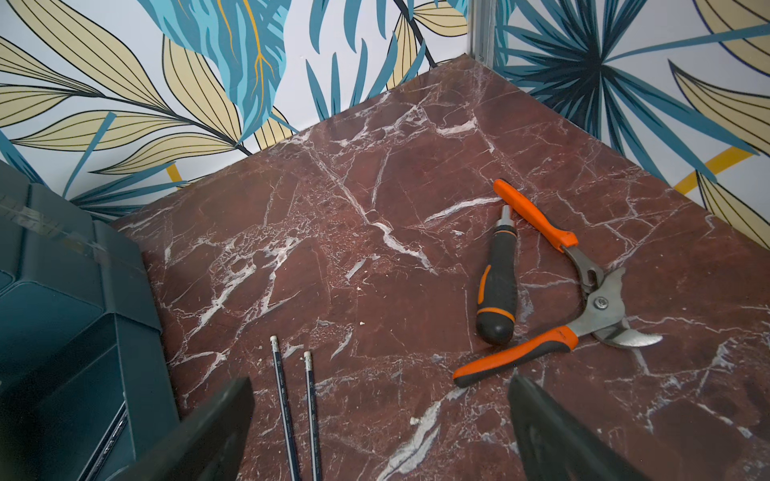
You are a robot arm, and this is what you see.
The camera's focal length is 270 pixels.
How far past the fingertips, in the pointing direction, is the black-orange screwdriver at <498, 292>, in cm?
14.1

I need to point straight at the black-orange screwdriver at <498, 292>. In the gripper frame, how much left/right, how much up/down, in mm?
right by 109 and down by 66

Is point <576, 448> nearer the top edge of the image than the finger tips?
no

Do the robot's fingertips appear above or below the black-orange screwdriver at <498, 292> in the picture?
below

